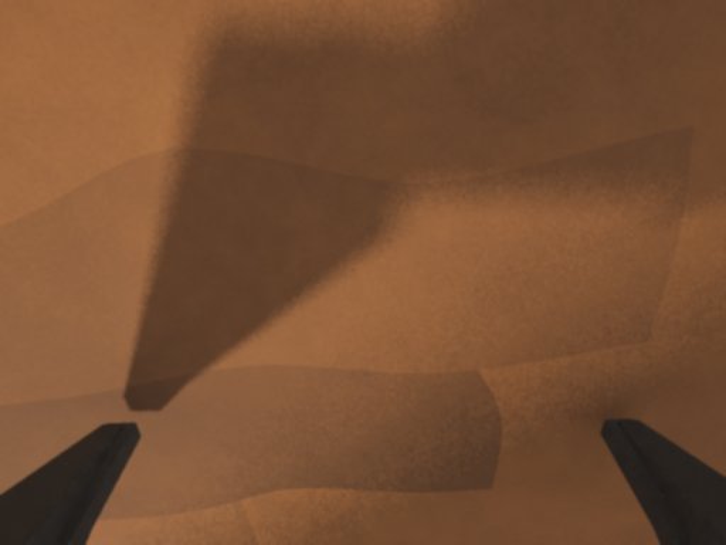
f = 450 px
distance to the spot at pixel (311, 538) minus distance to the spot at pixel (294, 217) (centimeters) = 5
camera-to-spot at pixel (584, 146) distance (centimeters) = 7
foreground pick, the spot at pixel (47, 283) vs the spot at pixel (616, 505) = spot at pixel (47, 283)
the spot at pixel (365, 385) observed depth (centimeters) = 9
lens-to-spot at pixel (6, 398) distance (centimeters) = 10
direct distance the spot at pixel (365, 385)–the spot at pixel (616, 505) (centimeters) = 8
